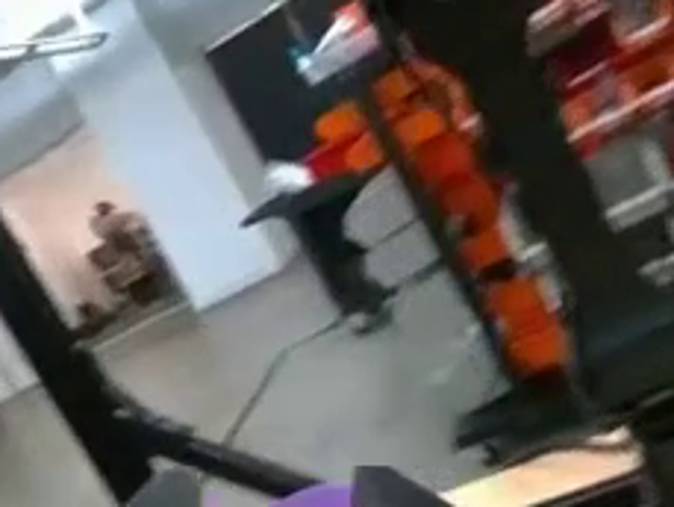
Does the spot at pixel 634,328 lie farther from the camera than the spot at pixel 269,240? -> no
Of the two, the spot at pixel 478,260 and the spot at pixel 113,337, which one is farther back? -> the spot at pixel 113,337
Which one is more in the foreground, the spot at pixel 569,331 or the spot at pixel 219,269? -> the spot at pixel 569,331
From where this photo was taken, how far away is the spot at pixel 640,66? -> around 7.2 feet
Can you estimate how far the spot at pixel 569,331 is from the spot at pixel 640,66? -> around 5.6 feet
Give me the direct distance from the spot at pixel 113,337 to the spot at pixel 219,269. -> around 3.0 feet
